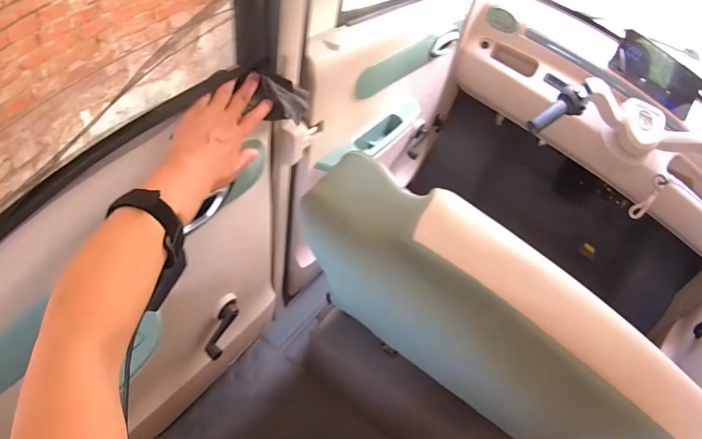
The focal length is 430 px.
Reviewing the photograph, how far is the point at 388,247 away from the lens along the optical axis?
38.5 centimetres

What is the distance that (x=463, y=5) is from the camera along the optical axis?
2.993 feet

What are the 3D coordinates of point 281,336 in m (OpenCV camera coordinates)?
(-0.178, 0.301, 1.058)

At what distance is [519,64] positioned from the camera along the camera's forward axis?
3.283 feet

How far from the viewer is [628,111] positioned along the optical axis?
835 mm

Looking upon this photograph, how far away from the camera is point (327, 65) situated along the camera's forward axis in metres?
0.60

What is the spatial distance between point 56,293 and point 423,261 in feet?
0.95

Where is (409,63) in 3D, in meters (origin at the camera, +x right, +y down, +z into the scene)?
(0.120, -0.313, 0.813)

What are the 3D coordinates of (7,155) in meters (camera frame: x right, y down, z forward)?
(-1.078, -0.239, 1.021)

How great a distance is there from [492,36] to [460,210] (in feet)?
2.83

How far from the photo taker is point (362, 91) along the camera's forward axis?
0.72 meters

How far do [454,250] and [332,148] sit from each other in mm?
447

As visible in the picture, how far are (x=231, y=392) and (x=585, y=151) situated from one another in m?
1.09

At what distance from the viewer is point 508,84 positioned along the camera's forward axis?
1.05 meters

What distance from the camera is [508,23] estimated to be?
97.1 cm

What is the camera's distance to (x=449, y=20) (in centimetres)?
89.1

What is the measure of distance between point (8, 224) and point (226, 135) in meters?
0.24
